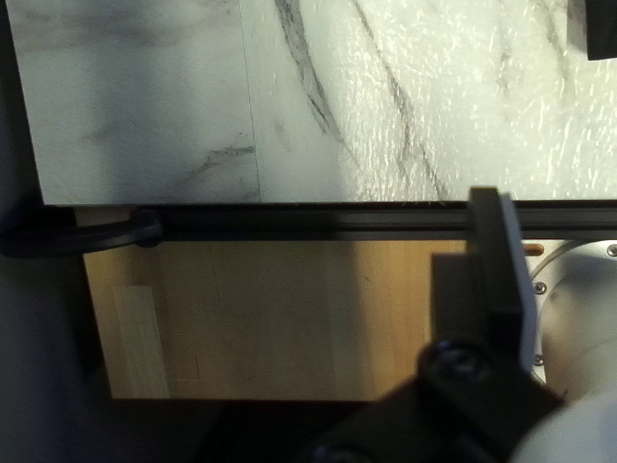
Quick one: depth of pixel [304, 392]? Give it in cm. I'd say 59.0 centimetres.
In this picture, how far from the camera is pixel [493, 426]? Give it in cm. Around 9.0 centimetres.
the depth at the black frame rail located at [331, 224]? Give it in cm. 51.4 centimetres or so.
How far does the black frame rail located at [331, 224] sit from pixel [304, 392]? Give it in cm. approx 15.0 centimetres
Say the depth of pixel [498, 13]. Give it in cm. The camera is 45.4 centimetres from pixel [498, 13].
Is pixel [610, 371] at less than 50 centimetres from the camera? yes
